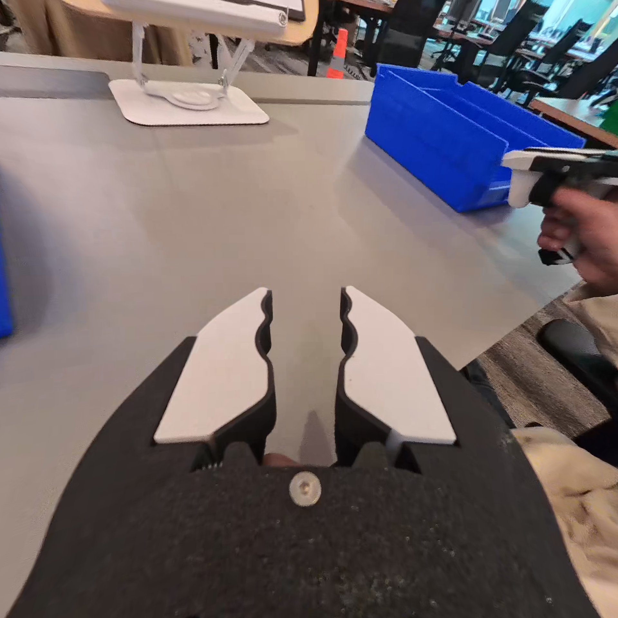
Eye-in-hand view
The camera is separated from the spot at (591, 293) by 12 in.
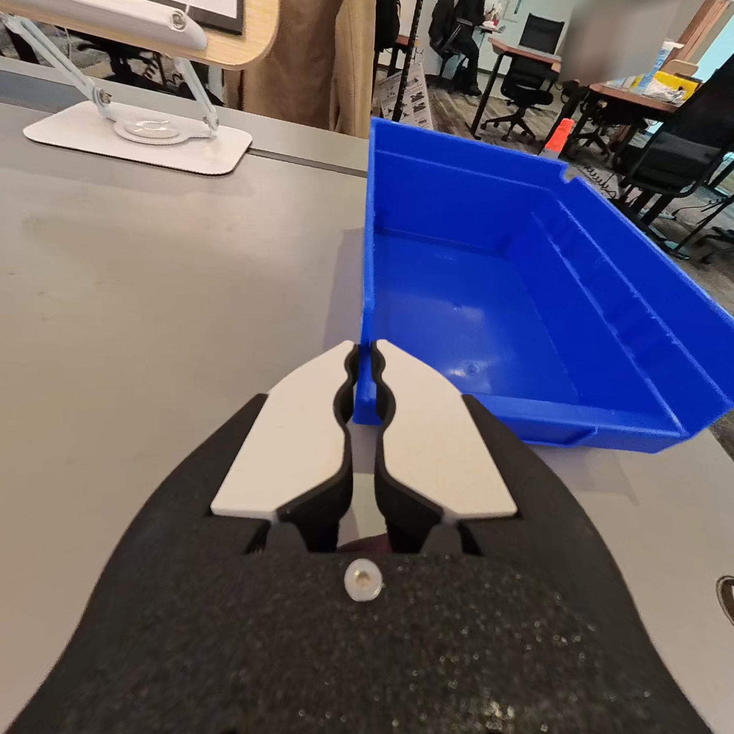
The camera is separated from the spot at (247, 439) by 3 in.
